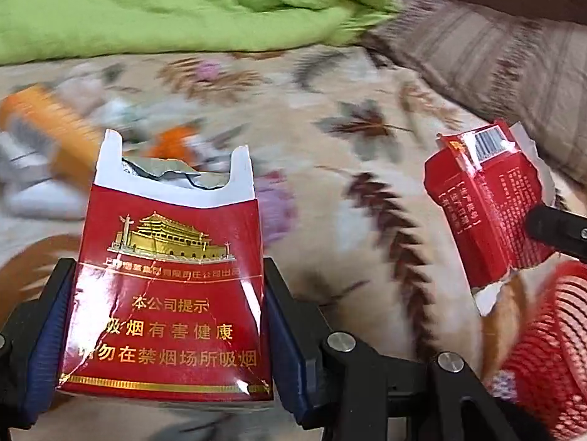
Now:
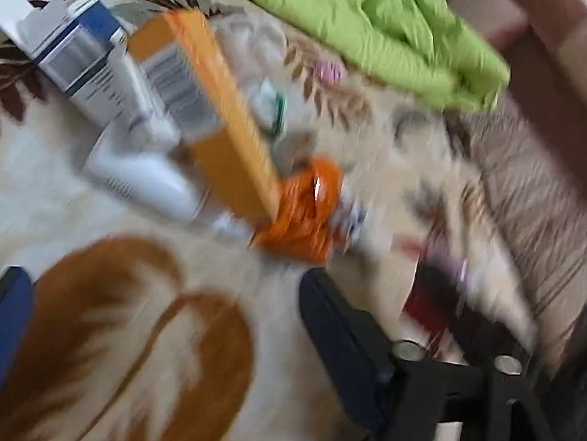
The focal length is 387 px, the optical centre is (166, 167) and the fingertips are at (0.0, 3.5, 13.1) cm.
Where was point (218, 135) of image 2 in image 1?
[59, 151]
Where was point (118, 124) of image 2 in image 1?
[15, 176]
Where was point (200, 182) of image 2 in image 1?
[79, 186]
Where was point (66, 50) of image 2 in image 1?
out of view
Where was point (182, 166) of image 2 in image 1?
[63, 181]
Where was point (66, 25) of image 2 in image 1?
out of view
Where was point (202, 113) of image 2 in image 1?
[45, 143]
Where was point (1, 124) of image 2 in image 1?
out of view
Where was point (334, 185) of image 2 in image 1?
[170, 144]
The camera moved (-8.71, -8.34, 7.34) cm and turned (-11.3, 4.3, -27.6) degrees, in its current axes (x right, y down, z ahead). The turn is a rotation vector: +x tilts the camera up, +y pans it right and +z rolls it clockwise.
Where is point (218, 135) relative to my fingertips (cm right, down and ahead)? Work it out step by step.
Same point in image 1: (59, 151)
Lens distortion: small
Corrected for the turn = (59, 151) rotated by (11.3, -4.3, 27.6) degrees = (63, 16)
Disparity in x = 63 - 218 = -155 px
Pixels from centre = 63 - 166 = -103 px
Depth = (focal length × move right - pixels from centre × move ahead) / disparity = (387 × (-8.71) - (-103) × 7.34) / (-155) = (-3370.77 - (-756.02)) / (-155) = -2614.75 / (-155) = 16.9 cm
Right of the camera = (x - centre x) × depth / focal length = (218 - 166) × 16.9 / 387 = 2.3 cm
Down from the camera = (y - centre y) × depth / focal length = (135 - 167) × 16.9 / 387 = -1.4 cm
Offset = (right, down, depth) - fingertips = (2.3, -1.4, 16.9) - (0.0, 3.5, 13.1) = (2.3, -4.9, 3.8) cm
Is that point where the fingertips would close? no
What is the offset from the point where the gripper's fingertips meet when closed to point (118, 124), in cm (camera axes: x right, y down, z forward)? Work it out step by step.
Same point in image 1: (15, 176)
Lens distortion: too large to triangulate
Depth by eye ≈ 18.7 cm
Right of the camera = (x - centre x) × depth / focal length = (118 - 166) × 18.7 / 387 = -2.3 cm
Down from the camera = (y - centre y) × depth / focal length = (124 - 167) × 18.7 / 387 = -2.1 cm
Offset = (right, down, depth) - fingertips = (-2.3, -2.1, 18.7) - (0.0, 3.5, 13.1) = (-2.3, -5.6, 5.6) cm
Is that point where the fingertips would close? no
